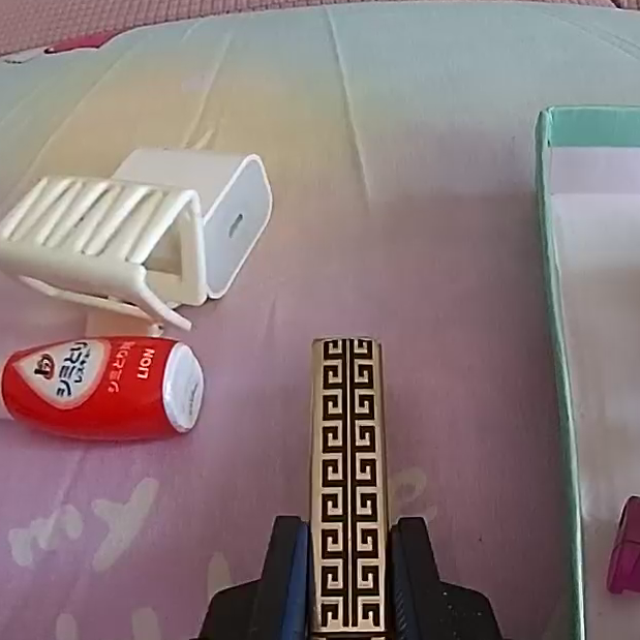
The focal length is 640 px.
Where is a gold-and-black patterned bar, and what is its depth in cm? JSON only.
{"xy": [349, 444], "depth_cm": 12.6}
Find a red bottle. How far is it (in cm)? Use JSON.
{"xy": [80, 388], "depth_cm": 14.5}
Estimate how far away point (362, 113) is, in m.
0.211
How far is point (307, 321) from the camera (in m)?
0.166
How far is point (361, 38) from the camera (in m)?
0.243
